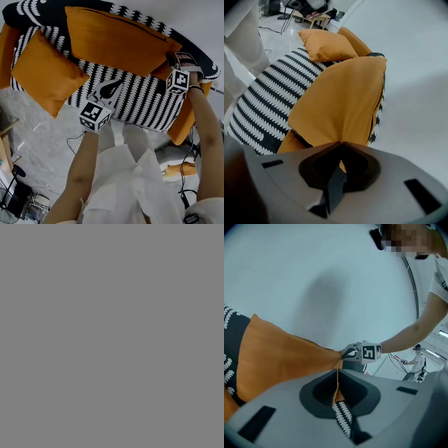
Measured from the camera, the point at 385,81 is 0.311m away.
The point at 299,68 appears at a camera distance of 0.350m.
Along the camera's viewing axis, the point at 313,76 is 0.383m out.
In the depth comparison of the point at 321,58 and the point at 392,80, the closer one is the point at 392,80.
